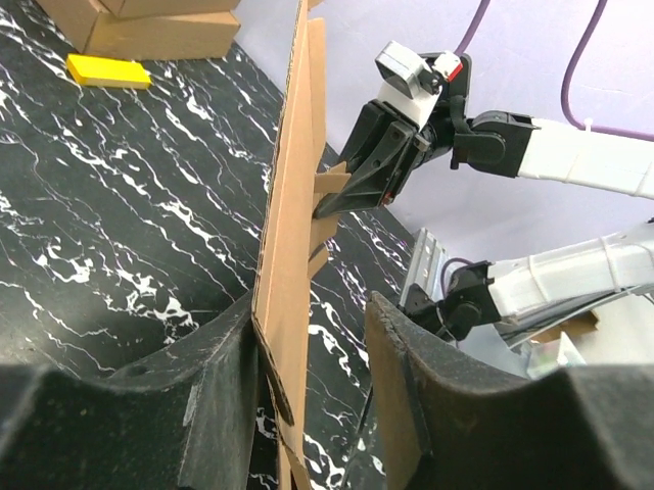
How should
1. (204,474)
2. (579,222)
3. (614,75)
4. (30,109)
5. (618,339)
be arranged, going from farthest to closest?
(618,339)
(579,222)
(614,75)
(30,109)
(204,474)

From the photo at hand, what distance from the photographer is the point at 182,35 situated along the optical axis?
545 millimetres

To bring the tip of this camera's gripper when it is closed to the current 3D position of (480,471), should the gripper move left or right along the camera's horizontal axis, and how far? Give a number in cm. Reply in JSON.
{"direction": "right", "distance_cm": 2.2}

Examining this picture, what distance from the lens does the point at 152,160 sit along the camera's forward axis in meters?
0.449

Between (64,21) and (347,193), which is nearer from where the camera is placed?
(347,193)

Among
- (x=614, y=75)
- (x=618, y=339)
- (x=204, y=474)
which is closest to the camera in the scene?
(x=204, y=474)

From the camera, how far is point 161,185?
0.440 meters

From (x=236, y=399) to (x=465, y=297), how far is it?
495 millimetres

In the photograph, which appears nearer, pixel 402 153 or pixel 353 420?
pixel 402 153

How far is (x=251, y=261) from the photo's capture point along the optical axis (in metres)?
0.473

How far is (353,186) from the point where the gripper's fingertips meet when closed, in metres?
0.268

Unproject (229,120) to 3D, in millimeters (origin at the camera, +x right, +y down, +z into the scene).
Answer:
(-133, -186, 588)

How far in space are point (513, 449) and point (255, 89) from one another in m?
0.721

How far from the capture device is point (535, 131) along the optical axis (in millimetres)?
415

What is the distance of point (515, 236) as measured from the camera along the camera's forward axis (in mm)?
799

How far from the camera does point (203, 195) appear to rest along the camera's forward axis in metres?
0.476

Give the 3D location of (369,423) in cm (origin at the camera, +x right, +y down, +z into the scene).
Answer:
(5.9, 20.7, 47.1)

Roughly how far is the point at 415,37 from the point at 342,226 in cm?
35.0

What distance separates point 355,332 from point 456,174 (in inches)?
16.10

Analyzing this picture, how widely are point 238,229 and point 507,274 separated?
1.144ft

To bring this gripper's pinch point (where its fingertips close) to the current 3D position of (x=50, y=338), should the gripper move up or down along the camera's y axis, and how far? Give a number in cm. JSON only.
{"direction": "down", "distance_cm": 4.9}

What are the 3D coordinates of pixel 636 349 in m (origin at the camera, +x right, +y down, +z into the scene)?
(1.936, 0.624, 2.421)

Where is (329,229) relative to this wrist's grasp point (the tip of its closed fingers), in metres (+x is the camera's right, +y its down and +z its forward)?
(0.012, -0.039, 0.286)

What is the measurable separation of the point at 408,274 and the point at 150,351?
18.98 inches

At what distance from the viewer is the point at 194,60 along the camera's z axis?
0.604 m

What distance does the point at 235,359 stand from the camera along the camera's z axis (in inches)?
3.69

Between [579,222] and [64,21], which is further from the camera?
[579,222]
